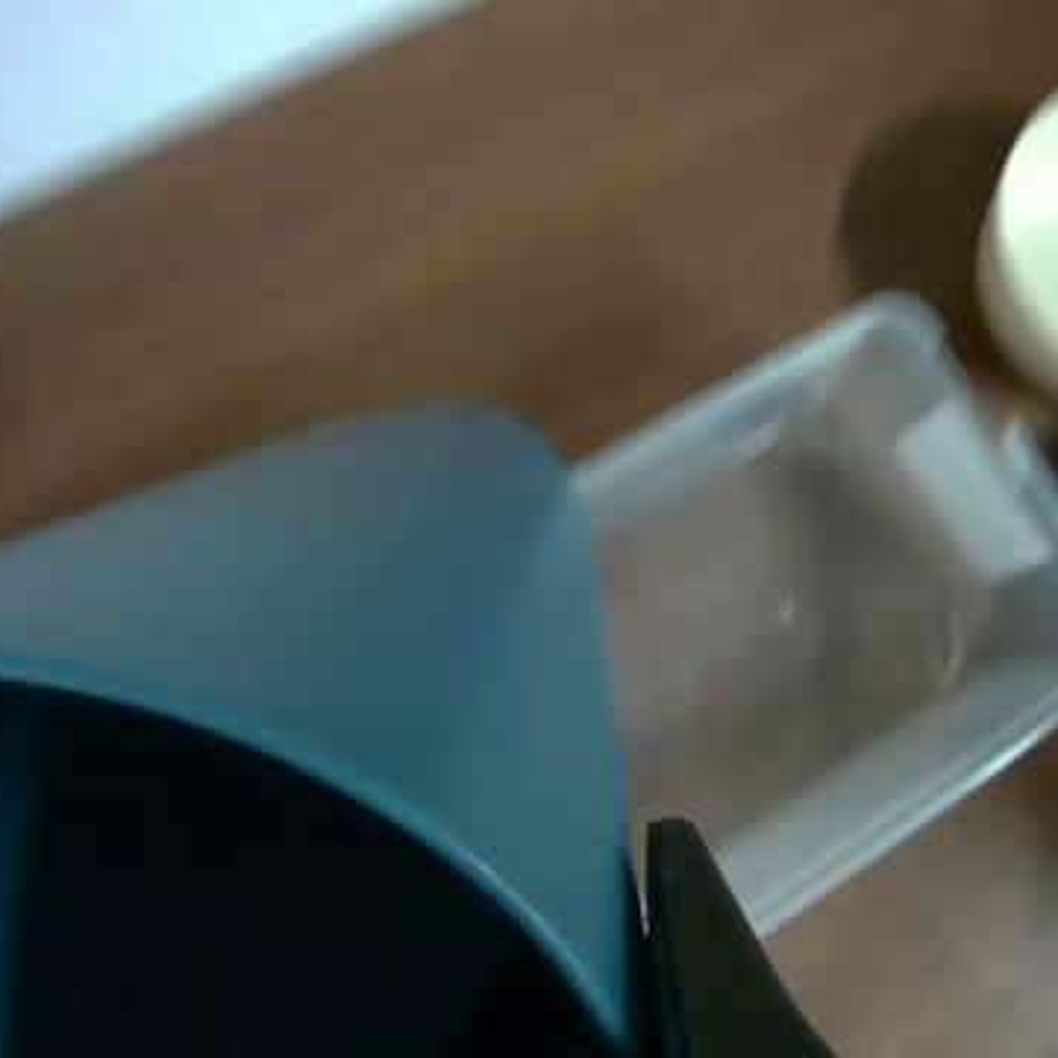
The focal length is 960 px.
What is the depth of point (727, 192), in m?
0.52
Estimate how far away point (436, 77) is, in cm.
52.2
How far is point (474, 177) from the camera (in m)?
0.51
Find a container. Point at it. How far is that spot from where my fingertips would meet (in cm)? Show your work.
Where the fingertips would meet: at (631, 869), depth ≈ 9.5 cm
Container: at (868, 606), depth ≈ 48.3 cm
Forward = object depth - fingertip depth = 48.3 - 9.5 = 38.8 cm
Right of the fingertips ≈ 11.6 cm
Down from the fingertips ≈ 0.4 cm
Total distance = √(forward² + right² + down²) = √(38.8² + 11.6² + 0.4²) = 40.5 cm
